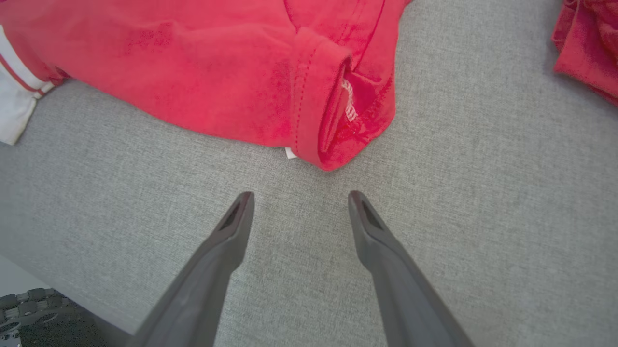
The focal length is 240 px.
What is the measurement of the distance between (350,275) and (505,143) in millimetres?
112

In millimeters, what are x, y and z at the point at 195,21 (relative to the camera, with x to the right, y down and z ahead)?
(-79, -106, 164)

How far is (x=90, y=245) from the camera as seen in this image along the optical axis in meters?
0.141

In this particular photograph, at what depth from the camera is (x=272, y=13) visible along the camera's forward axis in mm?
154

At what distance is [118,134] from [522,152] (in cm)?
24.5

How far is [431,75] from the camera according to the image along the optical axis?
14.5cm

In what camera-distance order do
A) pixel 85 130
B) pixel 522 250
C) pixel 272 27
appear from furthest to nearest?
1. pixel 85 130
2. pixel 272 27
3. pixel 522 250

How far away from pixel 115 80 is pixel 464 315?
24.7cm

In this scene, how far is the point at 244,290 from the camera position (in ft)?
0.408

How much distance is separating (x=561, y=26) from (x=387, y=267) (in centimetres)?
20.3

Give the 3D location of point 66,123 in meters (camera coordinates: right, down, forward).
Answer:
(-0.171, -0.035, 0.161)

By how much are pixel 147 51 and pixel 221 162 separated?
0.099m

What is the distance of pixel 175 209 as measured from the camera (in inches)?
5.44

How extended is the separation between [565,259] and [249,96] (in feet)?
0.611

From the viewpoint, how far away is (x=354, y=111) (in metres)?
0.130

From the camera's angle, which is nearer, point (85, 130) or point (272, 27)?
point (272, 27)

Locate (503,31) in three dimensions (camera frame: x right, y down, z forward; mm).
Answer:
(134, -97, 155)

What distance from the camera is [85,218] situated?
5.70 inches

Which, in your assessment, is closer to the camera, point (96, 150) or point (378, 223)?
point (378, 223)

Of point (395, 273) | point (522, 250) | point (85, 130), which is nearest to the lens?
point (395, 273)

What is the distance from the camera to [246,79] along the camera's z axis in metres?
0.139

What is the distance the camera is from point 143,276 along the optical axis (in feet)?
0.437

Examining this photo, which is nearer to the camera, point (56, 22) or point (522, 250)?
point (522, 250)
